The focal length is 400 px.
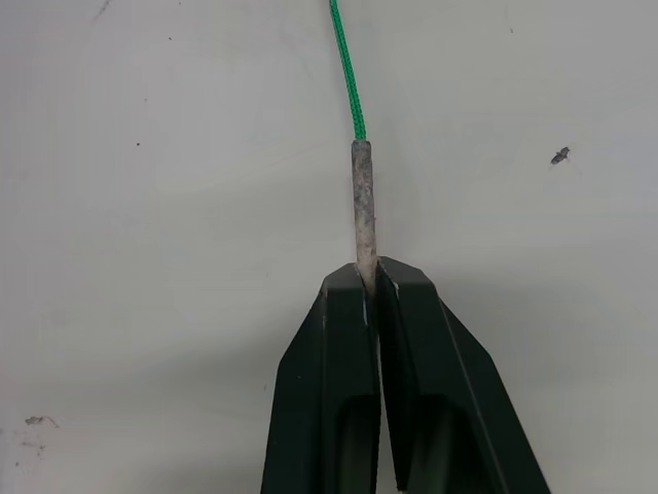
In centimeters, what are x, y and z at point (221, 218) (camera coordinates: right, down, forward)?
(-2.9, -0.7, 11.1)

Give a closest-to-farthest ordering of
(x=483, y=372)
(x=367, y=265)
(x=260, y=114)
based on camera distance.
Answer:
(x=483, y=372) < (x=367, y=265) < (x=260, y=114)

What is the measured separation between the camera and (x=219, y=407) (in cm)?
9.8

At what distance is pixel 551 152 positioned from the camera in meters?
0.12

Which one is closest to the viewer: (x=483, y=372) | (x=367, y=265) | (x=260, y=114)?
(x=483, y=372)

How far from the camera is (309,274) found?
10.5 cm

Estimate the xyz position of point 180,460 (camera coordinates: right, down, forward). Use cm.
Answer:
(-3.5, 5.2, 9.5)

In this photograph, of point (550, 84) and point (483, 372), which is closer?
point (483, 372)

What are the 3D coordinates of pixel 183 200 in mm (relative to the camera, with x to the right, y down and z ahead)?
(-41, -12, 113)

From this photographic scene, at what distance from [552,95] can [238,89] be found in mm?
96

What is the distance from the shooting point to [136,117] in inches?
4.73

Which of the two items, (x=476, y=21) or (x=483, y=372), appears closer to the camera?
(x=483, y=372)

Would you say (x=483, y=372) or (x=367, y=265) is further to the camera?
(x=367, y=265)

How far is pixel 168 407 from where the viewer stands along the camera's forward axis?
0.10m

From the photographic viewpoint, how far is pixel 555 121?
0.12m

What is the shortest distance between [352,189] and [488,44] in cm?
6.7

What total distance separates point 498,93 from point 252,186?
7.9 centimetres

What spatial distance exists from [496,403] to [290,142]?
0.09m

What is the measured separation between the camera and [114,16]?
0.13 metres

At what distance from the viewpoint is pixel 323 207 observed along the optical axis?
11.0 cm

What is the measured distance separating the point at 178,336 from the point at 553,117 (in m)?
0.12

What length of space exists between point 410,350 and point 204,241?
0.07 metres

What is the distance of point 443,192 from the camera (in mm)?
111
